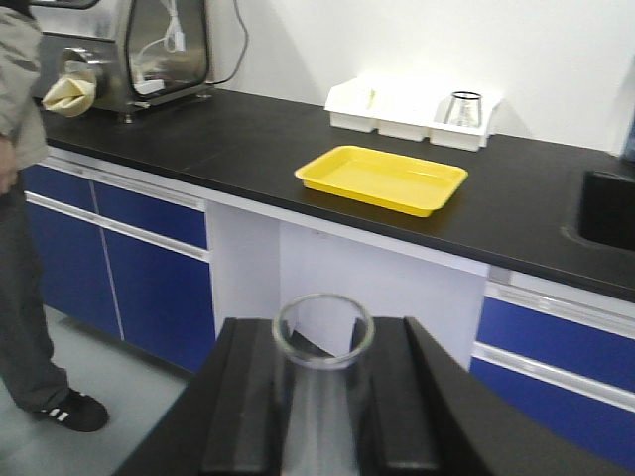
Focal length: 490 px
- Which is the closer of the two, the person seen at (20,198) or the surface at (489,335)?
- the surface at (489,335)
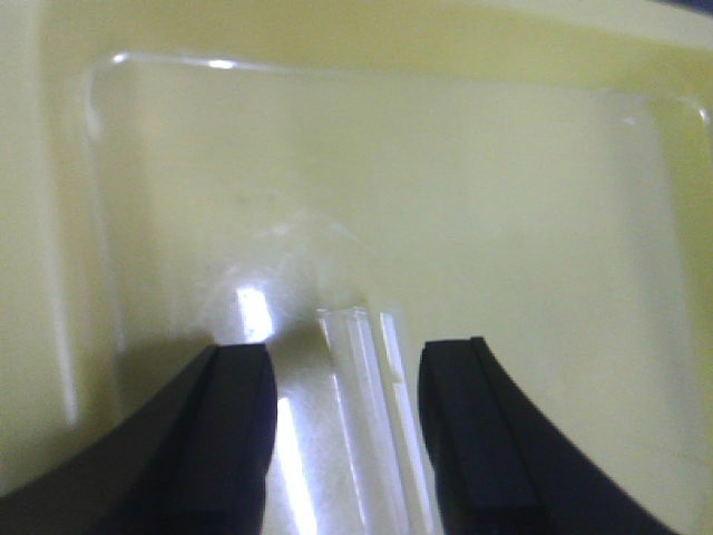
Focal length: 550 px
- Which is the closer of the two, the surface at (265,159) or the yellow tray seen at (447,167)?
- the surface at (265,159)
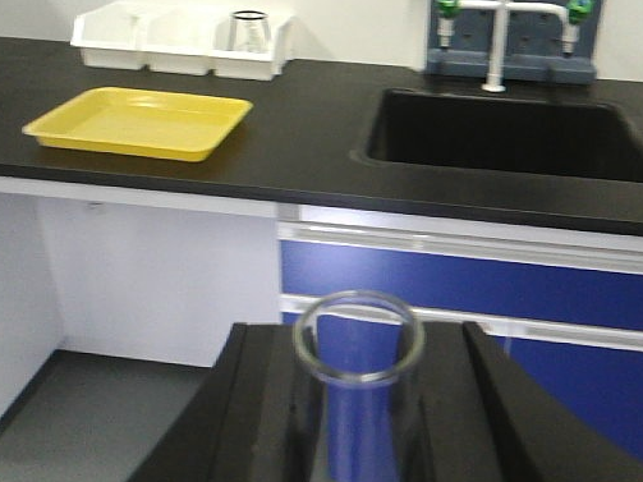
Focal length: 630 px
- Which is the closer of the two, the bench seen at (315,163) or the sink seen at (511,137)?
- the bench
